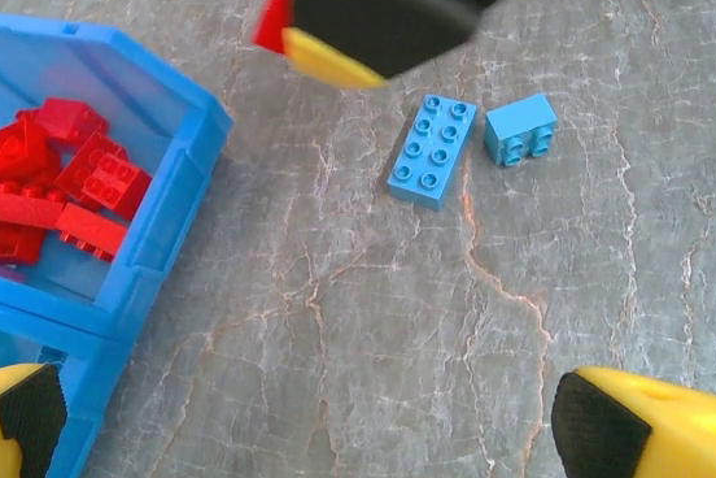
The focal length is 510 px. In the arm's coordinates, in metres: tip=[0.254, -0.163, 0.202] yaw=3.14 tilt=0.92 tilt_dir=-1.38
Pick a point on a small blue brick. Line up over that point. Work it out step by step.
Small blue brick: pixel (419, 179)
Going straight down, the gripper lands at: (407, 421)
Offset right in the picture ≈ 0.020 m
Offset up in the picture ≈ 0.125 m
Picture right, in the arm's axes = (cos(yaw), sin(yaw)) = (cos(3.14), sin(3.14)) = (-1.000, 0.002)
Picture up, in the arm's axes = (-sin(yaw), cos(yaw)) = (-0.002, -1.000)
Move = offset right * picture right + offset up * picture up = 0.020 * (-1.000, 0.002) + 0.125 * (-0.002, -1.000) = (-0.020, -0.125) m
Target = tip + move = (0.254, -0.163) + (-0.020, -0.125) = (0.234, -0.288) m
Length of the move = sqrt((-0.020)^2 + (-0.125)^2) = 0.127 m
Lined up already (within 0.02 m)? 0.127 >= 0.02, so no
